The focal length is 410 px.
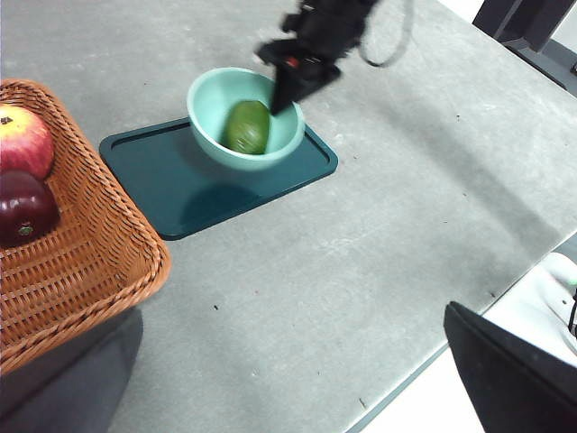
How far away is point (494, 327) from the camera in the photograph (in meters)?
0.102

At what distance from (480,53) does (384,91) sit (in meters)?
0.337

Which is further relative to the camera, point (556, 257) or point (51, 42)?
point (51, 42)

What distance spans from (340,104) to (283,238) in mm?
289

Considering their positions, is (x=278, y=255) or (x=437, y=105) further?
(x=437, y=105)

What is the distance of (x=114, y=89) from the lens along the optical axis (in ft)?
1.779

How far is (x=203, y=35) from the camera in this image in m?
0.675

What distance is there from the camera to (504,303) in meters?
0.469

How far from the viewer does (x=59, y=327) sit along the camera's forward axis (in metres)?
0.288

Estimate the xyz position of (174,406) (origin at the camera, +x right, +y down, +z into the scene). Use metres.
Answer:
(-0.096, 0.151, 0.328)

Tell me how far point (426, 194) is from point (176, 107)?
0.358 meters

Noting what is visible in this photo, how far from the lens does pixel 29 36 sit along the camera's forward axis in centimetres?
56.9

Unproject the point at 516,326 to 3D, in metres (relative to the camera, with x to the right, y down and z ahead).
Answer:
(0.242, 0.120, 0.452)

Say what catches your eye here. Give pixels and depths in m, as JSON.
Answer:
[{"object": "avocado", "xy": [248, 126], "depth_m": 0.456}]

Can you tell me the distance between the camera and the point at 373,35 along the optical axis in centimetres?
82.0

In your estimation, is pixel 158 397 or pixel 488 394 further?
pixel 158 397

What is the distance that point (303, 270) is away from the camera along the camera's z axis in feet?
1.428

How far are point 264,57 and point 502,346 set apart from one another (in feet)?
1.352
